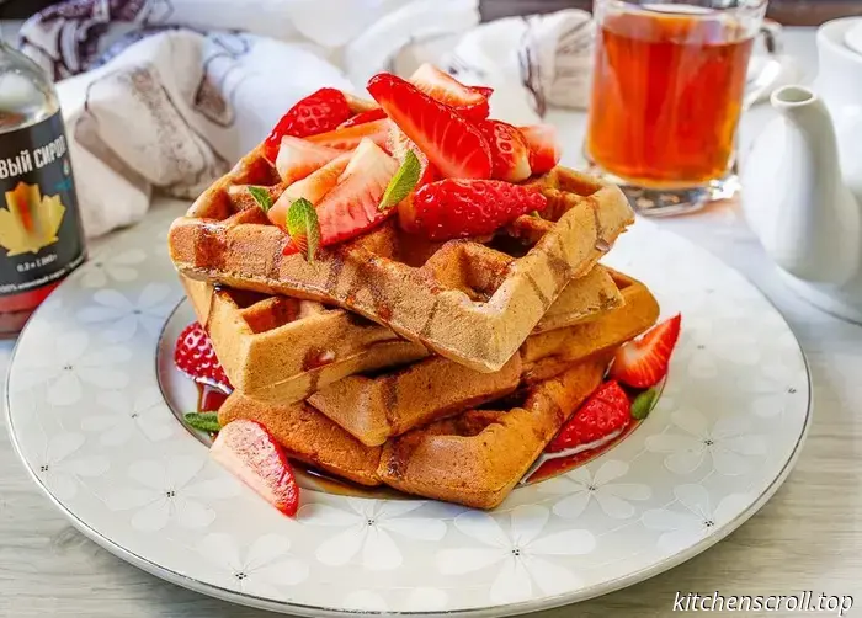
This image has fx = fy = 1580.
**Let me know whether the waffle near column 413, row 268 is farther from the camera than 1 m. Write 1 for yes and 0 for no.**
0

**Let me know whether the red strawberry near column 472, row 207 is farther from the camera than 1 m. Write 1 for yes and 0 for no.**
0

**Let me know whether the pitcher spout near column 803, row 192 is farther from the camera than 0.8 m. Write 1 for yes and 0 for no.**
0

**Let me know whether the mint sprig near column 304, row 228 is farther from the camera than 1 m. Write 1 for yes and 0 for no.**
0

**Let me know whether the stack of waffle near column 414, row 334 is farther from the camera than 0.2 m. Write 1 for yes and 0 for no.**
1

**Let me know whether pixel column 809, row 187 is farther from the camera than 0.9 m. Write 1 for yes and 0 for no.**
0

